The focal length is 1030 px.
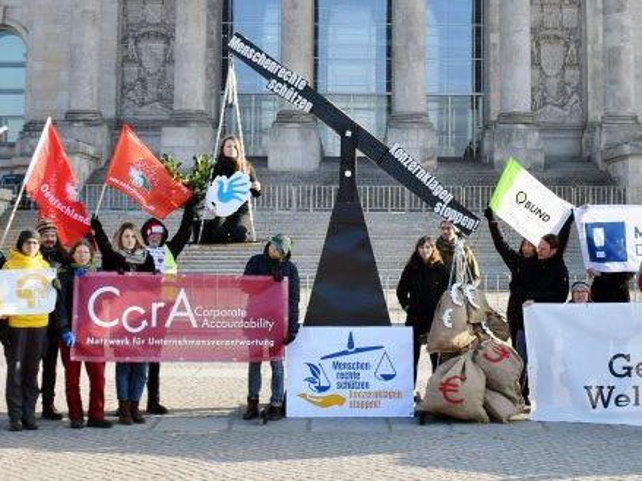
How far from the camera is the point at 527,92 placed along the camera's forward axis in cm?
3292

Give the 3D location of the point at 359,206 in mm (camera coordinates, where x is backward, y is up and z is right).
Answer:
(-11076, 359, 410)

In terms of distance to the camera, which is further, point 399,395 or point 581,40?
point 581,40

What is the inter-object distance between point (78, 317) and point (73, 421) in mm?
995

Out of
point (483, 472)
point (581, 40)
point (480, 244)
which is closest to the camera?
point (483, 472)

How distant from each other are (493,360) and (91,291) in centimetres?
392

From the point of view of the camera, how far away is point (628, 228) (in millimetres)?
11858

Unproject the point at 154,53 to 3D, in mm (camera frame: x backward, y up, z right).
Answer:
(-36410, 6412, -5641)

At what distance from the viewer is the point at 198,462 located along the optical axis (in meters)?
8.04

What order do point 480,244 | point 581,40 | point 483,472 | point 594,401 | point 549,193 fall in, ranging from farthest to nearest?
point 581,40
point 480,244
point 549,193
point 594,401
point 483,472

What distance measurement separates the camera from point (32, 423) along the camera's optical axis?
32.1 feet

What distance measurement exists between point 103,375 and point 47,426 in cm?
73

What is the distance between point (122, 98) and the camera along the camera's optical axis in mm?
36356

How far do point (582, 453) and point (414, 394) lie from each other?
2584mm

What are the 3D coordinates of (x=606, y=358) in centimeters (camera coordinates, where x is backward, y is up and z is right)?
(-975, -115, 275)

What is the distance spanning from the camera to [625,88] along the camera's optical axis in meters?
32.9

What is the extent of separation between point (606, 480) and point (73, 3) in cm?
3135

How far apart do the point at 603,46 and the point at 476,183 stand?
7.04 m

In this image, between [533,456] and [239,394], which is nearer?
[533,456]

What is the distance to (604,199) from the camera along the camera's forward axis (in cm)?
2934

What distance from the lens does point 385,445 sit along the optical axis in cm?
868

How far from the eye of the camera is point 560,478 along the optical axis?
715cm

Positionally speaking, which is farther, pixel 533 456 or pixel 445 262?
pixel 445 262
